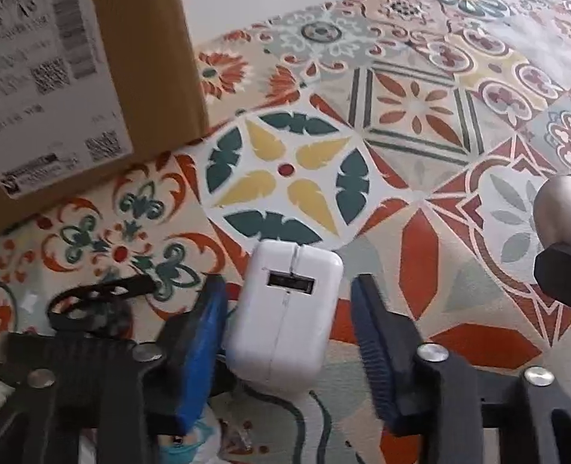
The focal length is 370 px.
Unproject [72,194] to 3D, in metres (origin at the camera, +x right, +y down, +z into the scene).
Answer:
(-0.120, -0.018, 0.182)

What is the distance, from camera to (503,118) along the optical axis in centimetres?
19.6

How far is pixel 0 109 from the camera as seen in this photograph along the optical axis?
114 millimetres

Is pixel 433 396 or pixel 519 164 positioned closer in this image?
pixel 433 396

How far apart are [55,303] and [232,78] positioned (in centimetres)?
17.2

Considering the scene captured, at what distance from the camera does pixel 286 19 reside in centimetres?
25.9

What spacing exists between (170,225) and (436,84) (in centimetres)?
18.5

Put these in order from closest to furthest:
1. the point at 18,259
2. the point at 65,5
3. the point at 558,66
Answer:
the point at 65,5 < the point at 18,259 < the point at 558,66

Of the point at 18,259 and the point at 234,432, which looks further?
the point at 18,259

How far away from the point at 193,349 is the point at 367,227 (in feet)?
0.345

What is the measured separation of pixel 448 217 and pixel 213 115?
0.142 m

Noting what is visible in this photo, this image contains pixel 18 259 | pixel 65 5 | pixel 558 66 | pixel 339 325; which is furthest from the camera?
pixel 558 66

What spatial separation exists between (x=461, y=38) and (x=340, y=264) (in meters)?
0.244

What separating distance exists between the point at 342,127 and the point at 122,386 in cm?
17.1

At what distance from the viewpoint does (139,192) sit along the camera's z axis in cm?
18.1

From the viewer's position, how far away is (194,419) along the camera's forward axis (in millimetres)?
74

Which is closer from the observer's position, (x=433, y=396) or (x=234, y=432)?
(x=433, y=396)

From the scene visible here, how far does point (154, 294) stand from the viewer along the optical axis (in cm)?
15.4

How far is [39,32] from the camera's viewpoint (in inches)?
3.91

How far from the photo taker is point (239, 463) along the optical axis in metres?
0.119

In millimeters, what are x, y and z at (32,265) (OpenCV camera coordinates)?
(-134, 22, 162)

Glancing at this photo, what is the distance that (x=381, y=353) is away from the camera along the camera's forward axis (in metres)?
0.083

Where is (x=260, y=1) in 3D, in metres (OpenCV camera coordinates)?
(-0.023, -0.203, 0.280)
